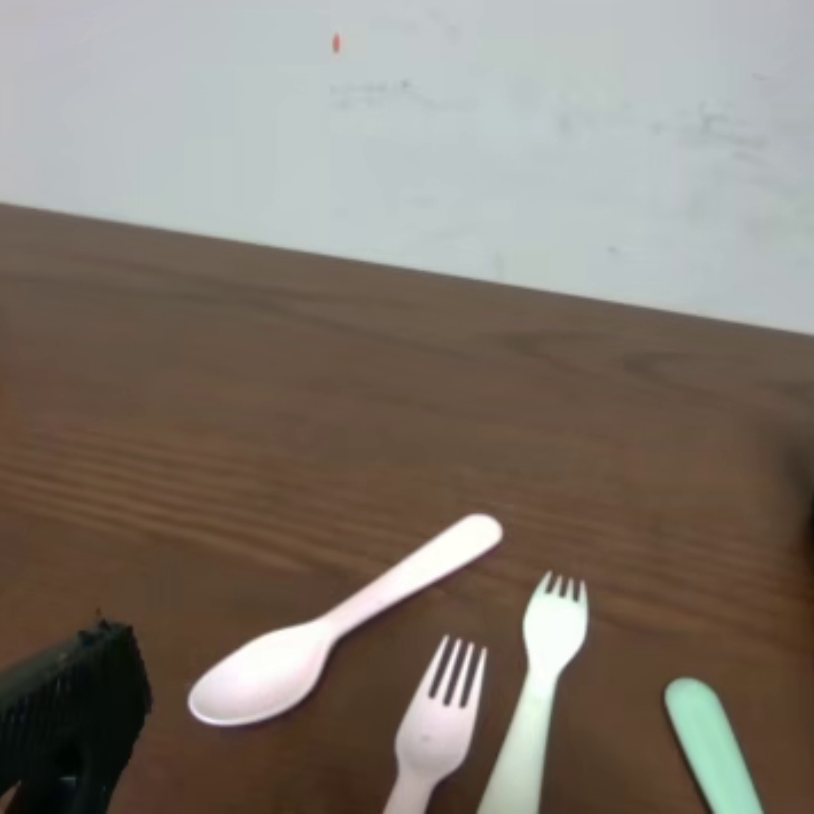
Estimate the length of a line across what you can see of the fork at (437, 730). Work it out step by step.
Actual size ≈ 2.5 cm
Edge pixels: (404, 719), (469, 741)
Size in pixels = √((469 - 404)² + (741 - 719)²) = 69 px
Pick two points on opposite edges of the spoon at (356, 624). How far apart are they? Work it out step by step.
Actual size ≈ 14.8 cm
Edge pixels: (197, 717), (498, 542)
Size in pixels = √((498 - 197)² + (717 - 542)²) = 348 px
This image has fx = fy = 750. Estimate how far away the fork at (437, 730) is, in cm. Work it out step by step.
Distance from the camera = focal length · actual size / size in pixels = 750 · 2.5 / 69 = 27.2 cm
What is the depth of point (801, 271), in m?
0.58
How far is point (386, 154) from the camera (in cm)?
57.8
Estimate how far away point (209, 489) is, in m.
0.37
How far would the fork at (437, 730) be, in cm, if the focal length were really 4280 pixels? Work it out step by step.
Distance from the camera = focal length · actual size / size in pixels = 4280 · 2.5 / 69 = 155.1 cm
